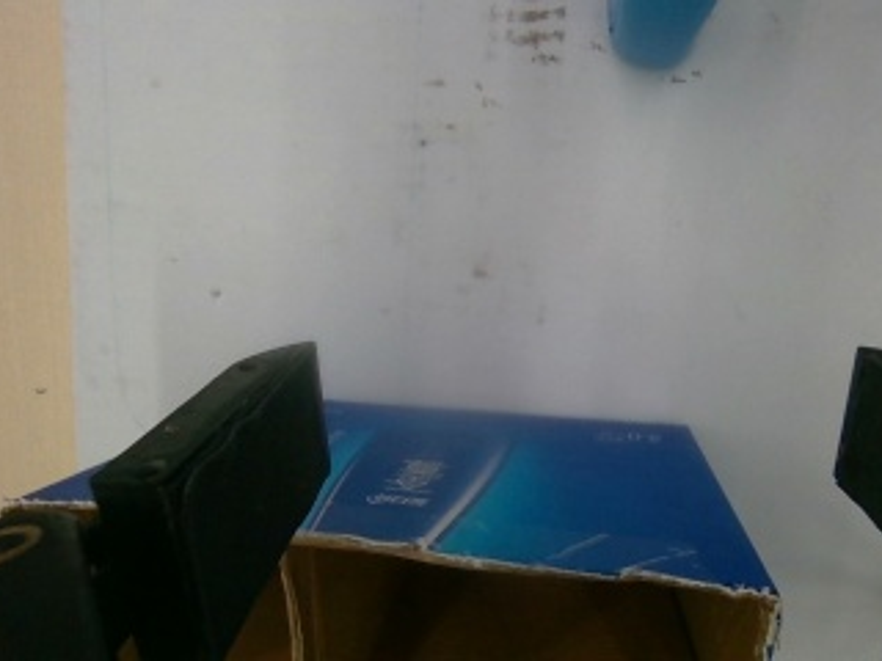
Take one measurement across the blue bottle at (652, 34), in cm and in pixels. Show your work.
Physical size ≈ 4.0 cm
Opposite edges: (613, 34), (695, 34)
Apparent size = 695 − 613 = 82 px
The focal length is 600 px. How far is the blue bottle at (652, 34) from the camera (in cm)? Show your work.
Distance from the camera = focal length × physical size ÷ apparent size = 600 × 4.0 ÷ 82 = 29.3 cm
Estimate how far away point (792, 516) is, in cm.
33.2
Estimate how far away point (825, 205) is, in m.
0.309
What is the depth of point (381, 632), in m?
0.283
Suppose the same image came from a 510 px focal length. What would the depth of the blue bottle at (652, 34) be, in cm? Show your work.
Distance from the camera = focal length × physical size ÷ apparent size = 510 × 4.0 ÷ 82 = 24.9 cm
